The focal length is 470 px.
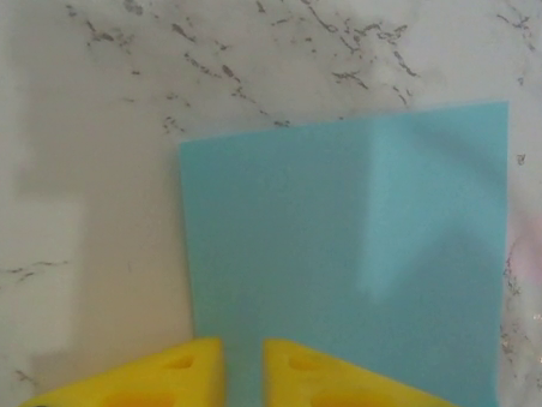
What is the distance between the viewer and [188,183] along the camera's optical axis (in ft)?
0.274

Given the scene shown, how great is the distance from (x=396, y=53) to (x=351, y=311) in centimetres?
5.9

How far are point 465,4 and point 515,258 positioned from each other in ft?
0.250

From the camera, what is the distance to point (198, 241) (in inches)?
3.39

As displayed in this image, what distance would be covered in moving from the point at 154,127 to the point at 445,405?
6.2 centimetres

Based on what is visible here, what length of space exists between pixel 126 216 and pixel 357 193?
52mm

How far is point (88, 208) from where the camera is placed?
0.243ft

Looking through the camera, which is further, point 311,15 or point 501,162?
point 501,162

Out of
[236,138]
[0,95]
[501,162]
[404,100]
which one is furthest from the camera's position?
[501,162]

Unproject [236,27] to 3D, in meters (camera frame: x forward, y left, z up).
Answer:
(0.085, 0.006, 0.032)

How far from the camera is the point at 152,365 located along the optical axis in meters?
0.075

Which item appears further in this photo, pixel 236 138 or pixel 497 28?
pixel 497 28

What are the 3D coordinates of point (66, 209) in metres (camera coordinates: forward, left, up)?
(0.072, 0.032, -0.001)

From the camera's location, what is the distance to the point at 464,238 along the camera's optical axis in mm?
131

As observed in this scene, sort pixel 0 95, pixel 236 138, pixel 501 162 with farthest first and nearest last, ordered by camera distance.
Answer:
pixel 501 162 > pixel 236 138 > pixel 0 95

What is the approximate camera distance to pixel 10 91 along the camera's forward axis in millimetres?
66

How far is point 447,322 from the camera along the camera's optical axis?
0.132 m

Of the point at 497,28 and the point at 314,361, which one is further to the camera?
the point at 497,28

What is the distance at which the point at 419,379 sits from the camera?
0.419 ft

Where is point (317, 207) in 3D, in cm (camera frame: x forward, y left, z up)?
(10.0, -1.0, -0.1)

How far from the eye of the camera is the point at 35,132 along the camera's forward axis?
6.8 cm
